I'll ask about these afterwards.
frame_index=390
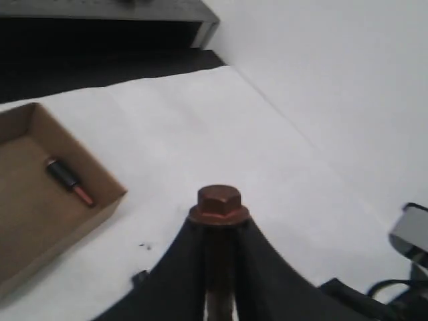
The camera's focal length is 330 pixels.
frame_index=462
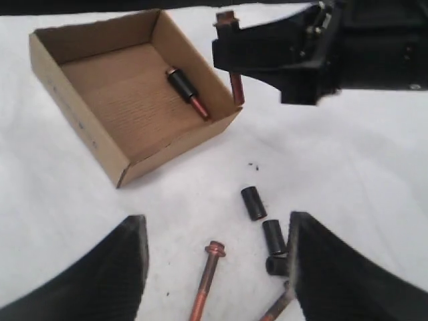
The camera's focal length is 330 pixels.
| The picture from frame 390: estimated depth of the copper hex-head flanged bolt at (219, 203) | 10 cm. |
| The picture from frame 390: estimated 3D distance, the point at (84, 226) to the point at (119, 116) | 22 cm. |
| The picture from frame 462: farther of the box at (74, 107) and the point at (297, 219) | The box at (74, 107). |
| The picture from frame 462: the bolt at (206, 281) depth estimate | 29 cm. |
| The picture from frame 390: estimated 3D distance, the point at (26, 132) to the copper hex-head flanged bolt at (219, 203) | 37 cm. |
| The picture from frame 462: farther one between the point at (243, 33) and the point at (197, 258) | The point at (197, 258). |
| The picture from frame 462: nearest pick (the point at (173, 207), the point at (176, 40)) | The point at (173, 207). |
